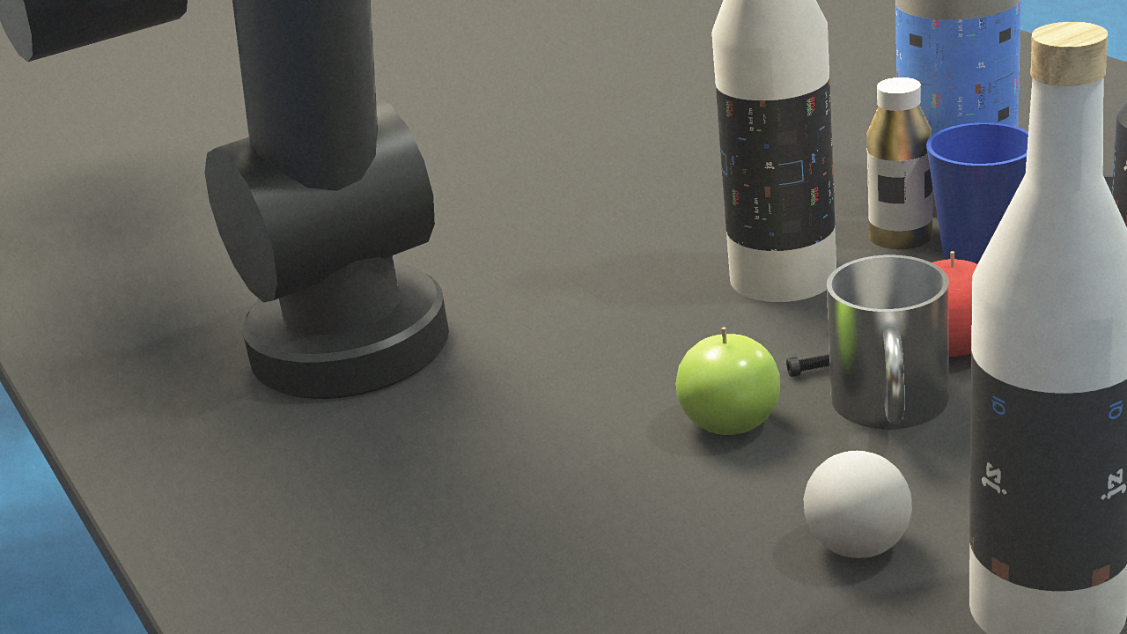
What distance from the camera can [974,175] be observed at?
1.07 m

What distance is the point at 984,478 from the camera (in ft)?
2.44

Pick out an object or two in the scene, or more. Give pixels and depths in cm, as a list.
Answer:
- ball (858, 504): 81.5 cm
- cup (975, 186): 107.4 cm

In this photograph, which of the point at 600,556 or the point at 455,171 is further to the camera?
the point at 455,171

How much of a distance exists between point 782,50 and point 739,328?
19.0 cm

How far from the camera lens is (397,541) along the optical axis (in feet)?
2.98

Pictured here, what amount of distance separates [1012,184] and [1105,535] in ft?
1.29

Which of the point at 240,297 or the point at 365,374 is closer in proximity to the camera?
the point at 365,374

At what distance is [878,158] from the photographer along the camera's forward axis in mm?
1126

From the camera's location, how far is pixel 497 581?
86.7 cm

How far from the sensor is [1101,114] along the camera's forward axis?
662 mm

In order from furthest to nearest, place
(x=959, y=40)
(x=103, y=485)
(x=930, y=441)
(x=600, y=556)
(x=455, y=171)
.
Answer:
(x=455, y=171)
(x=959, y=40)
(x=103, y=485)
(x=930, y=441)
(x=600, y=556)

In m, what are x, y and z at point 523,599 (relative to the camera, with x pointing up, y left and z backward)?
(-0.151, 0.022, -0.851)

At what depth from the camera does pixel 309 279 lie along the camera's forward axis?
3.385 feet

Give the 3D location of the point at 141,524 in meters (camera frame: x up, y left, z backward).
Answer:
(-0.125, 0.254, -0.955)

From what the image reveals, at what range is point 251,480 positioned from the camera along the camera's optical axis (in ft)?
3.23

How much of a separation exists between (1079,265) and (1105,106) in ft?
2.36

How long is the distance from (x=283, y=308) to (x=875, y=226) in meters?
0.43
